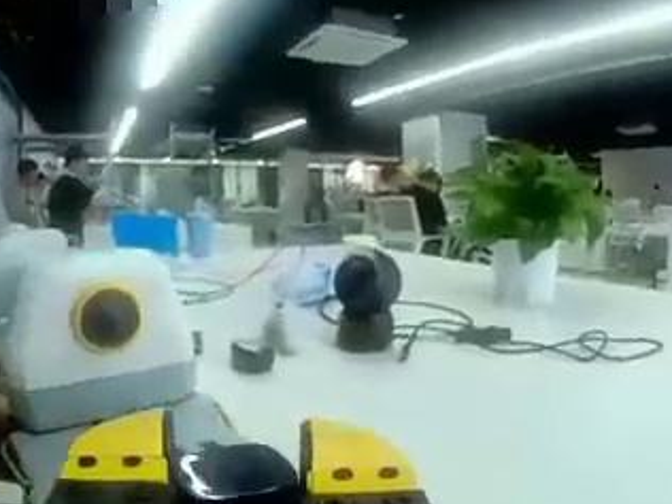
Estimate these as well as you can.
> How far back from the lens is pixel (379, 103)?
Depth: 5148 millimetres.
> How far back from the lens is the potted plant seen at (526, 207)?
Depth: 809 millimetres.
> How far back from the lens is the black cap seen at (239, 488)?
Depth: 80 millimetres.
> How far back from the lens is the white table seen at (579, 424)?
Depth: 381 millimetres.
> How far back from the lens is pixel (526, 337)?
Depth: 673 millimetres.
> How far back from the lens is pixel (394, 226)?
Depth: 3815 millimetres.
